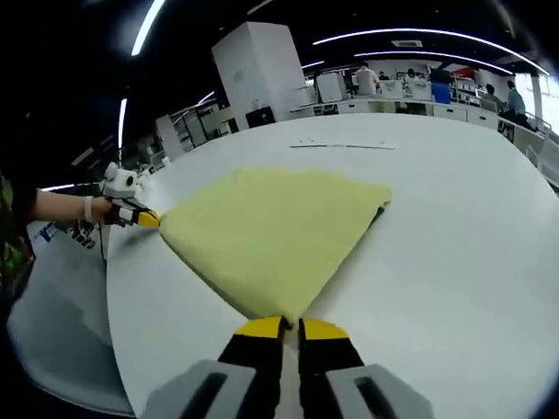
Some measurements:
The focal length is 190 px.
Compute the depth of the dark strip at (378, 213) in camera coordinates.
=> 19.0cm
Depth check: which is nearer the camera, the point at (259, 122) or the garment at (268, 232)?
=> the garment at (268, 232)
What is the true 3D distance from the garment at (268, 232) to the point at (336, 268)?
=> 8.5cm
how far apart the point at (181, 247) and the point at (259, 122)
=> 279.5cm
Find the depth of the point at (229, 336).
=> 12.0cm
